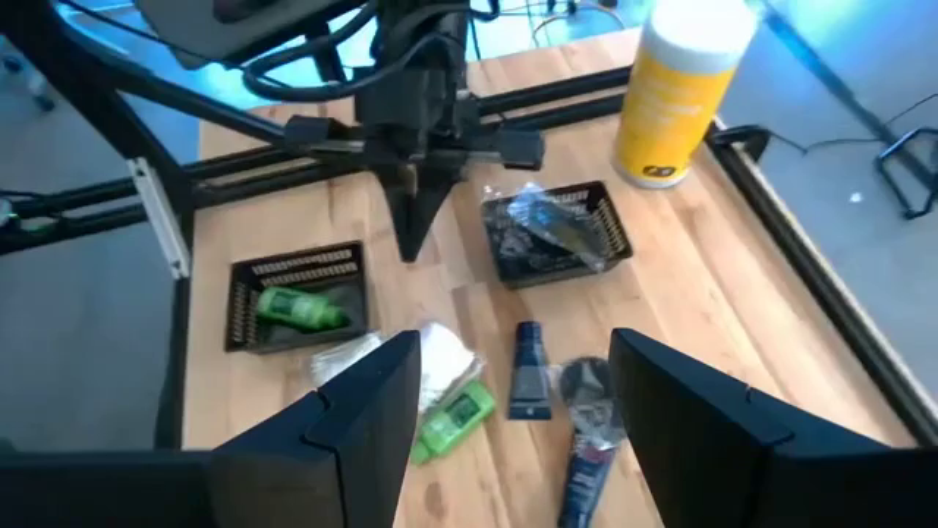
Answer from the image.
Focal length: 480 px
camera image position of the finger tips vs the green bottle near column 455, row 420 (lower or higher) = higher
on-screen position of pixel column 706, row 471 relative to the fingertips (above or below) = below
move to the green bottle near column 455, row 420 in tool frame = left by 3 centimetres, down by 26 centimetres, forward by 30 centimetres
